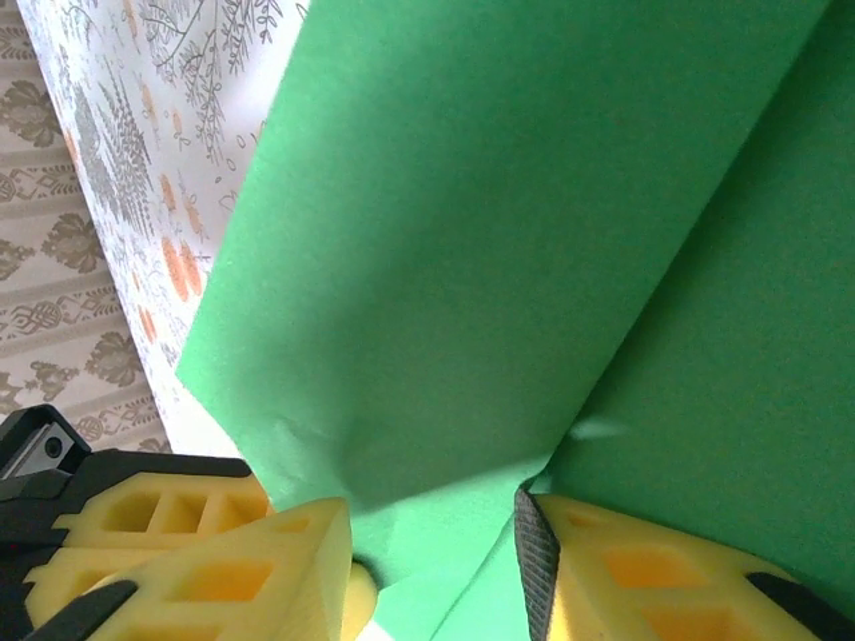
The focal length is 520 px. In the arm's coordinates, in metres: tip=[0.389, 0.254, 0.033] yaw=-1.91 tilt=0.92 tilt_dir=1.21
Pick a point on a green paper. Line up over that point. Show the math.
Green paper: at (478, 183)
Going straight down, the gripper lands at: (451, 510)
Offset right in the image ~ 0.006 m
Offset up in the image ~ 0.059 m
Image right, in the arm's axes = (cos(yaw), sin(yaw)) = (cos(-1.91), sin(-1.91)) = (-0.333, -0.943)
Image up, in the arm's axes = (-sin(yaw), cos(yaw)) = (0.943, -0.333)
Move = offset right * image right + offset up * image up = 0.006 * (-0.333, -0.943) + 0.059 * (0.943, -0.333) = (0.054, -0.025) m
Target = tip + move = (0.389, 0.254) + (0.054, -0.025) = (0.443, 0.229) m
Distance to move = sqrt(0.054**2 + (-0.025)**2) = 0.060 m
Lined up before the move (within 0.02 m)? 0.060 >= 0.02, so no
